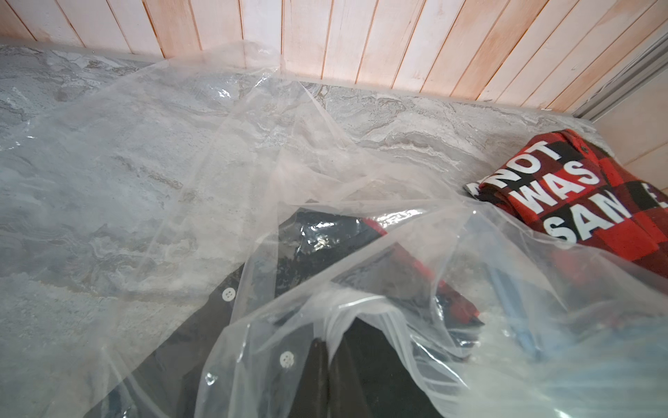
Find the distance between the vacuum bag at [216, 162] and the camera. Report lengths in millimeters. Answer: 308 mm
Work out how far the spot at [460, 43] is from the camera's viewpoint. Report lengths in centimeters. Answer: 41.5 cm
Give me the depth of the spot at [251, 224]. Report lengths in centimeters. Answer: 27.9 cm
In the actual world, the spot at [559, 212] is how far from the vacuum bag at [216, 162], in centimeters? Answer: 42.8 cm
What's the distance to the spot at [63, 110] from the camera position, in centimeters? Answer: 30.7 cm
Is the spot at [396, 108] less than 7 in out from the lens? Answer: no
